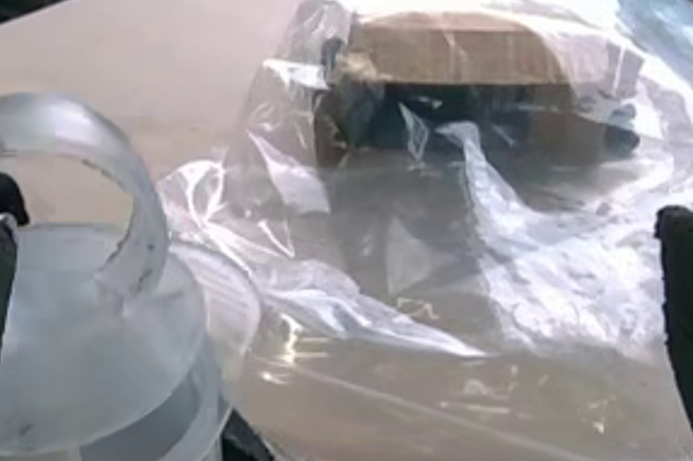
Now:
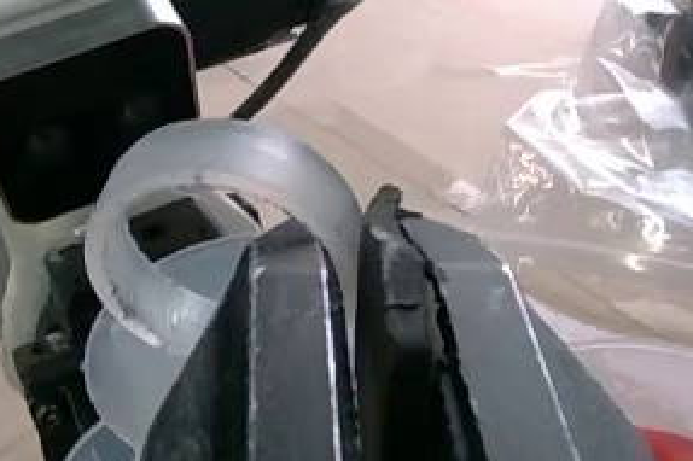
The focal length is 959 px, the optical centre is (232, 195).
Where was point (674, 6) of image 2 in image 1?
[325, 79]
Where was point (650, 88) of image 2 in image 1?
[295, 166]
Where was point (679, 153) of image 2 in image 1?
[320, 240]
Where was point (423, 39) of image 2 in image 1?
[106, 78]
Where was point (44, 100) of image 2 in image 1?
moved
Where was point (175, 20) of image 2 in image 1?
moved
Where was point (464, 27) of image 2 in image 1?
[151, 67]
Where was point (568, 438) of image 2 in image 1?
on the gripper
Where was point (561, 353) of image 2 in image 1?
on the gripper
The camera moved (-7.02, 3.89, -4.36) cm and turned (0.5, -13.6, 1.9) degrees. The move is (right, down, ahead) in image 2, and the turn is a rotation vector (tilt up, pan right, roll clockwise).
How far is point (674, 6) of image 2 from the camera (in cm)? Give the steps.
In image 1: (325, 79)
Lens distortion: small
Corrected for the turn = (325, 79) rotated by (-0.5, 13.6, -1.9) degrees = (560, 75)
Parallax in x = 560 - 674 = -114 px
Pixels from centre = 560 - 232 = 328 px
Depth = (focal length * move right - pixels from centre * move ahead) / parallax = (959 * (-7.02) - 328 * (-4.36)) / (-114) = (-6732.18 - (-1430.08)) / (-114) = -5302.1 / (-114) = 46.5 cm
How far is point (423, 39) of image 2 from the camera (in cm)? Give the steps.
In image 1: (106, 78)
Lens distortion: small
Corrected for the turn = (106, 78) rotated by (-0.5, 13.6, -1.9) degrees = (331, 87)
Parallax in x = 331 - 423 = -92 px
Pixels from centre = 331 - 232 = 99 px
Depth = (focal length * move right - pixels from centre * move ahead) / parallax = (959 * (-7.02) - 99 * (-4.36)) / (-92) = (-6732.18 - (-431.64)) / (-92) = -6300.54 / (-92) = 68.5 cm
